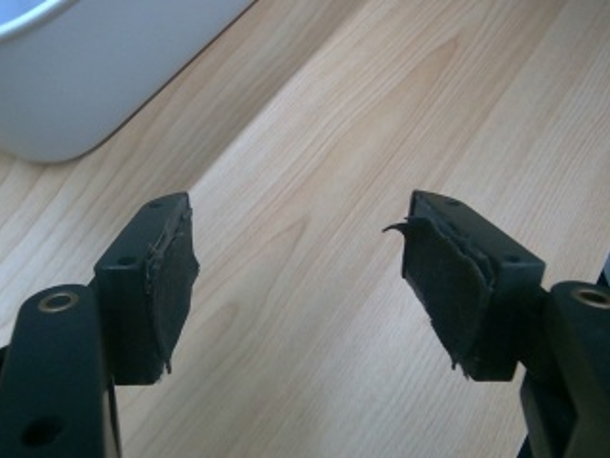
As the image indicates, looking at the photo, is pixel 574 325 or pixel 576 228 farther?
pixel 576 228

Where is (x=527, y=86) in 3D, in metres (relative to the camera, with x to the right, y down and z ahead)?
(0.121, -0.078, 0.236)

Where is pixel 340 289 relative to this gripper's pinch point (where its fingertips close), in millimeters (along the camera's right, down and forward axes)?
(15, 18, 67)

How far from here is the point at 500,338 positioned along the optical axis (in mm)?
79

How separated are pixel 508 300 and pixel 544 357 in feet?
0.035

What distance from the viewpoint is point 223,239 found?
0.179m

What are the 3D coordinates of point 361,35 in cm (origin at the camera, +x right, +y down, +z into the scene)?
(3.0, -10.6, 23.0)

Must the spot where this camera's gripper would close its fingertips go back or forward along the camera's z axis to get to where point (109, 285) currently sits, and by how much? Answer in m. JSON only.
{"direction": "back", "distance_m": 0.041}

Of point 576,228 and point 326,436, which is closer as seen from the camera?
point 326,436

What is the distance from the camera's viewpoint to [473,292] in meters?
0.080

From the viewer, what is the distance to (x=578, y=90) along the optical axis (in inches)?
9.51

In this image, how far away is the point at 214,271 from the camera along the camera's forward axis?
0.174m

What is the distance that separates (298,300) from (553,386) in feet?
0.377

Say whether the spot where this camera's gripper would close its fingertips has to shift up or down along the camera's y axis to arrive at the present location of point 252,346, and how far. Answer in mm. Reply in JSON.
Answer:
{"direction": "down", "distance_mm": 40}

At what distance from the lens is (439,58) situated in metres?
0.233

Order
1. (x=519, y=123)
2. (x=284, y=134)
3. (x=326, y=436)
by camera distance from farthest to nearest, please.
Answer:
(x=519, y=123)
(x=284, y=134)
(x=326, y=436)

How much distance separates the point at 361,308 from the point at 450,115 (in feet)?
0.374

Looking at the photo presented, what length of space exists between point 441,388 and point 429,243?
10.3 centimetres

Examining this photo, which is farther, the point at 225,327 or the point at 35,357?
the point at 225,327

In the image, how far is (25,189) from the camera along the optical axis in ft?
0.560

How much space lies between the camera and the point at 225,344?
0.165 metres

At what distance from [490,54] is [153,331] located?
0.790 feet

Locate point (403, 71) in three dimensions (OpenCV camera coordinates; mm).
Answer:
(52, -84, 226)

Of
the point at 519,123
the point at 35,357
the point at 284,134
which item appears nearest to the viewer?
the point at 35,357

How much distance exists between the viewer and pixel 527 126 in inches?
8.94

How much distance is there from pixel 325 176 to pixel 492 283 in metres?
0.129

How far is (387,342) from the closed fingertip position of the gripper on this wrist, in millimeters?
82
